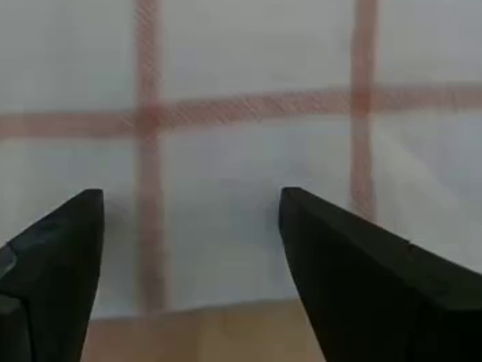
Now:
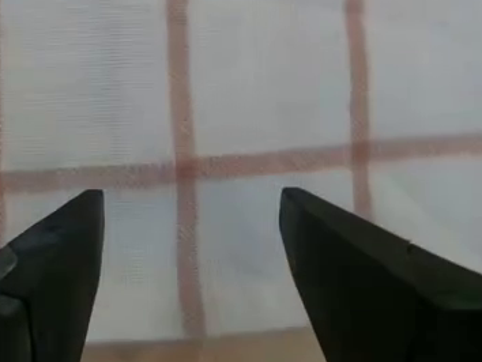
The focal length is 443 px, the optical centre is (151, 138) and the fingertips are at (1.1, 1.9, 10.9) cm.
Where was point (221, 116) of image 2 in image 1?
[193, 54]
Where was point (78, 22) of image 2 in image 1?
out of view
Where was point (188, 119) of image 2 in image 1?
[155, 59]
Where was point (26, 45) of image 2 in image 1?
out of view
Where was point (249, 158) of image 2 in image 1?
[227, 104]
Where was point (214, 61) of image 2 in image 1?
out of view
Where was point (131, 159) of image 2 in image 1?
[85, 104]
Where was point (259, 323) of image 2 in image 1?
[232, 296]
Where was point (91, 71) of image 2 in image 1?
[42, 0]
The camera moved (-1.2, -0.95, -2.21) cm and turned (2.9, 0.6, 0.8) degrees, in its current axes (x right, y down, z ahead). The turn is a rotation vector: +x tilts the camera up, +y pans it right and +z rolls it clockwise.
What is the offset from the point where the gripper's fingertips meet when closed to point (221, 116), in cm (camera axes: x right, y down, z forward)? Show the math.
In image 1: (193, 54)
Lens distortion: small
With the camera's turn undone = (193, 54) rotated by (-2.9, -0.6, -0.8) degrees = (187, 77)
Parallax in y = 77 - 116 = -39 px
Pixels from centre = 77 - 138 = -61 px
Depth = (focal length · move down - pixels from centre · move ahead) / parallax = (443 · (-0.95) - (-61) · (-2.21)) / (-39) = (-420.85 - 134.81) / (-39) = -555.66 / (-39) = 14.2 cm
Right of the camera = (x - centre x) · depth / focal length = (221 - 151) · 14.2 / 443 = 2.2 cm
Down from the camera = (y - centre y) · depth / focal length = (116 - 138) · 14.2 / 443 = -0.7 cm
Offset = (right, down, depth) - fingertips = (2.2, -0.7, 14.2) - (1.1, 1.9, 10.9) = (1.1, -2.6, 3.3) cm
If I closed now, would that point be between the fingertips? no
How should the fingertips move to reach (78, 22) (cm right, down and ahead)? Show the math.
In image 1: out of view, so can't triangulate
Depth by eye ≈ 13.7 cm
Right of the camera = (x - centre x) · depth / focal length = (78 - 151) · 13.7 / 443 = -2.3 cm
Down from the camera = (y - centre y) · depth / focal length = (22 - 138) · 13.7 / 443 = -3.6 cm
Offset = (right, down, depth) - fingertips = (-2.3, -3.6, 13.7) - (1.1, 1.9, 10.9) = (-3.4, -5.5, 2.8) cm
If I closed now, would that point be between the fingertips? no
